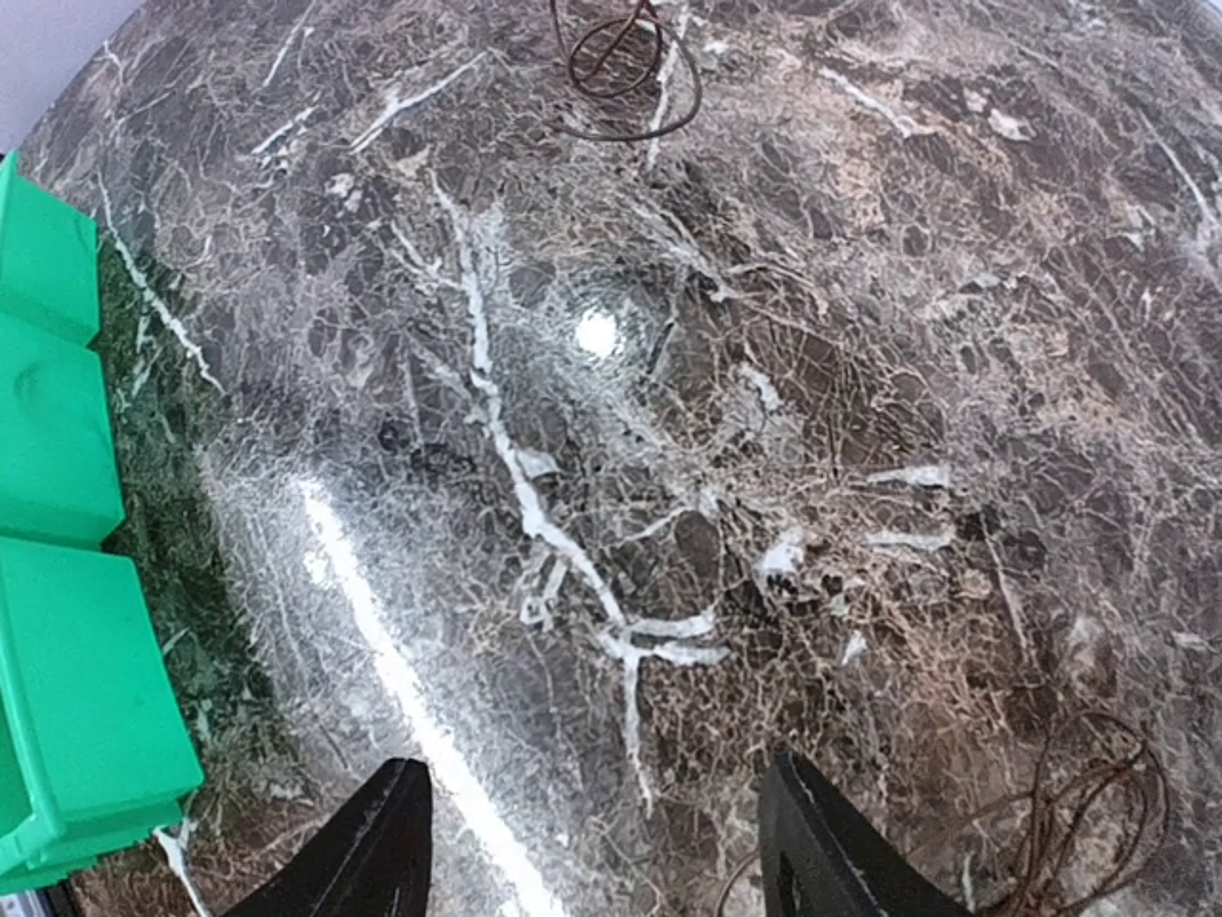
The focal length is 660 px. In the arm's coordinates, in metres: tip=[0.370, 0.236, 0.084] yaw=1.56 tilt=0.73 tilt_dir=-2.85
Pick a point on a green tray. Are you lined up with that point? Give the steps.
Green tray: pixel (48, 239)
Going straight down, the gripper lands at: (670, 722)
Gap right in the image ≈ -0.319 m
Gap up in the image ≈ 0.210 m
Image right, in the arm's axes = (cos(yaw), sin(yaw)) = (cos(1.56), sin(1.56)) = (0.011, 1.000)
Image up, in the arm's axes = (-sin(yaw), cos(yaw)) = (-1.000, 0.011)
Move = gap right · image right + gap up · image up = -0.319 · (0.011, 1.000) + 0.210 · (-1.000, 0.011) = (-0.214, -0.317) m
Target = tip + move = (0.370, 0.236) + (-0.214, -0.317) = (0.156, -0.081) m
Length of the move = √((-0.214)² + (-0.317)²) = 0.382 m
Lined up (within 0.02 m)? 0.382 ≥ 0.02, so no
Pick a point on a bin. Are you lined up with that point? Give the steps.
Bin: pixel (62, 495)
Going straight down, the gripper lands at: (670, 722)
Gap right in the image ≈ -0.236 m
Gap up in the image ≈ 0.064 m
Image right, in the arm's axes = (cos(yaw), sin(yaw)) = (cos(1.56), sin(1.56)) = (0.011, 1.000)
Image up, in the arm's axes = (-sin(yaw), cos(yaw)) = (-1.000, 0.011)
Move = gap right · image right + gap up · image up = -0.236 · (0.011, 1.000) + 0.064 · (-1.000, 0.011) = (-0.067, -0.235) m
Target = tip + move = (0.370, 0.236) + (-0.067, -0.235) = (0.303, 0.001) m
Length of the move = √((-0.067)² + (-0.235)²) = 0.244 m
Lined up (within 0.02 m)? 0.244 ≥ 0.02, so no
